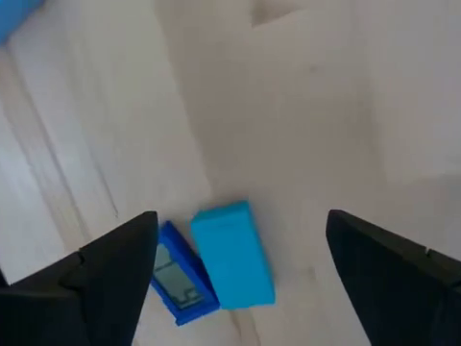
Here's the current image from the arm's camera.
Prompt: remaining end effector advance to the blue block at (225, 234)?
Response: 5.7 centimetres

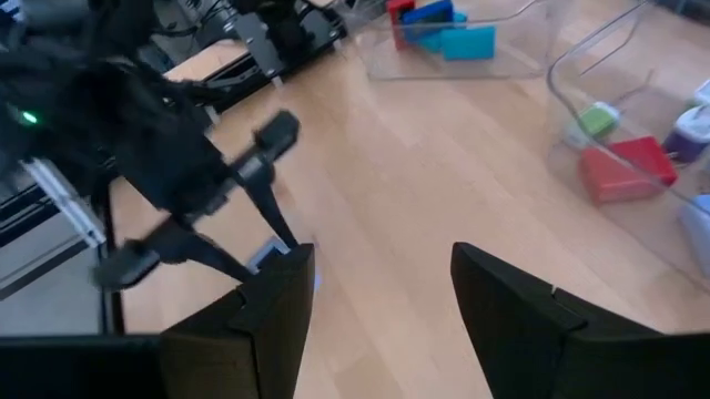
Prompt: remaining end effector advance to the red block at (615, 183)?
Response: 19.2 centimetres

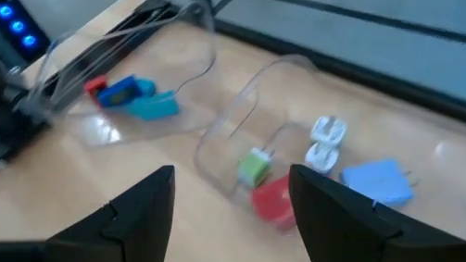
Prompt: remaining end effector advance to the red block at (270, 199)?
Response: 17.9 centimetres

